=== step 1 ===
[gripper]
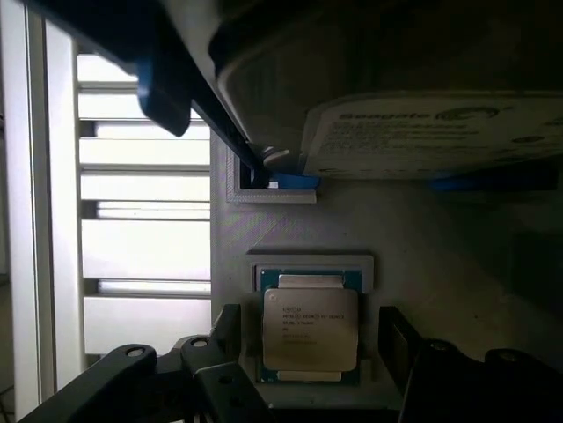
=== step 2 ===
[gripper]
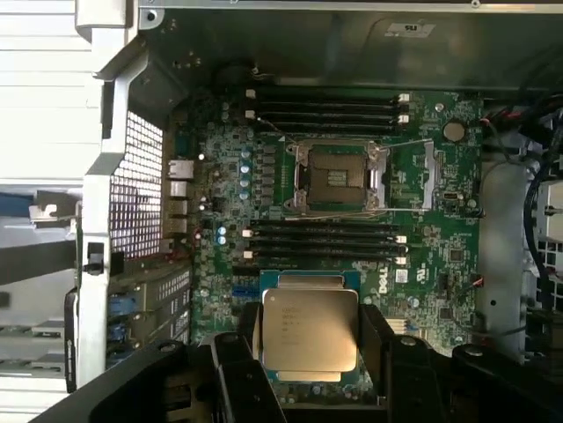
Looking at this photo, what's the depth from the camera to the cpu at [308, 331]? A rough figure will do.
141 millimeters
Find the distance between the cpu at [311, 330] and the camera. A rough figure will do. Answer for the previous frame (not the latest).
153 millimeters
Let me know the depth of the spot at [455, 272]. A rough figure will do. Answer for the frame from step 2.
345 millimeters
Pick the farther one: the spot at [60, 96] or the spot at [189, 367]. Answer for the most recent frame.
the spot at [60, 96]
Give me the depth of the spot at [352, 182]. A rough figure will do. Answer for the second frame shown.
347 millimeters
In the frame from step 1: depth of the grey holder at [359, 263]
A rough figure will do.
154 millimeters
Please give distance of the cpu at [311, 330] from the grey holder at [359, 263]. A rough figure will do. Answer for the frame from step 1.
37 millimeters
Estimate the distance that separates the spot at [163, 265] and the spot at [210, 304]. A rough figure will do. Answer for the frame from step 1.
31 millimeters
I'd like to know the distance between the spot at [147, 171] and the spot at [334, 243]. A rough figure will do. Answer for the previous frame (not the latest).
98 millimeters
